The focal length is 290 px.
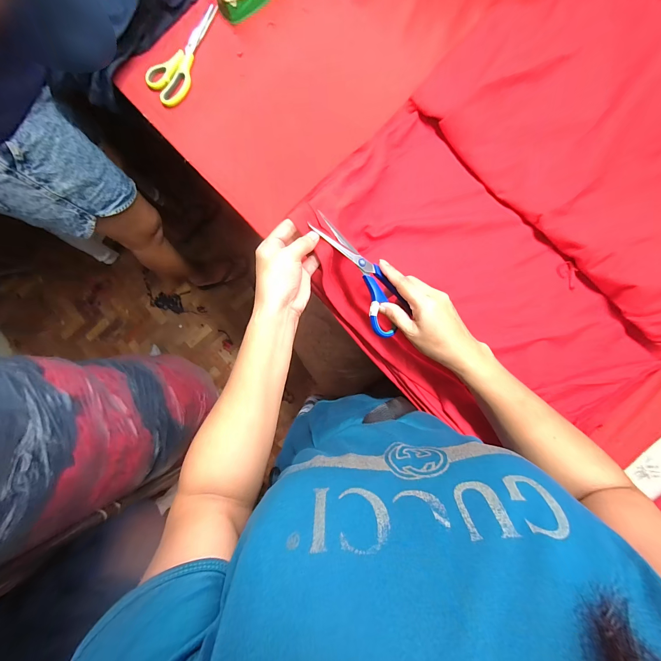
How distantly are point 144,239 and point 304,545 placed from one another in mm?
975

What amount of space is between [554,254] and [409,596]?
0.433 m

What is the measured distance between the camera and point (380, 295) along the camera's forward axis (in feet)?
1.183

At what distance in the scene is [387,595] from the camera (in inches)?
5.92

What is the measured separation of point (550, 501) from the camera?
197 millimetres

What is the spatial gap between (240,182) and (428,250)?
0.336m

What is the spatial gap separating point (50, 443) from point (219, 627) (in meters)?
0.583

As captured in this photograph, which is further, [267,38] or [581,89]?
[267,38]

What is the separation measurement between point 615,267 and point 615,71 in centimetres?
22.5

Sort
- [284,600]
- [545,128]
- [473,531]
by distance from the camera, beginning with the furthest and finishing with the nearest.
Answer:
[545,128] > [473,531] > [284,600]

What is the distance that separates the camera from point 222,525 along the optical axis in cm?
23.8

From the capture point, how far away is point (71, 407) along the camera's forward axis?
23.44 inches

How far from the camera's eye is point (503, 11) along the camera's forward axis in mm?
398

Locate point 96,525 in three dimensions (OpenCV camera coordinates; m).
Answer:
(-0.558, 0.467, 0.690)

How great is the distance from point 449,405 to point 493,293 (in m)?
0.179

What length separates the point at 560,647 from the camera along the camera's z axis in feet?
0.423

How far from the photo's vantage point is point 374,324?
0.362m

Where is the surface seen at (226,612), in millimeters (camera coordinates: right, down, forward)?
(-54, 146, 150)

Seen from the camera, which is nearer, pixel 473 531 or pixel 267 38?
pixel 473 531

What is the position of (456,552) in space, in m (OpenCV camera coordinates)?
(0.073, 0.129, 0.167)

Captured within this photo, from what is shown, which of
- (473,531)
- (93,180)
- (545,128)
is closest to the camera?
(473,531)

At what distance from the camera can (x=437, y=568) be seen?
0.161 metres

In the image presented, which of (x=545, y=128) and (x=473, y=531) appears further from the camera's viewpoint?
(x=545, y=128)
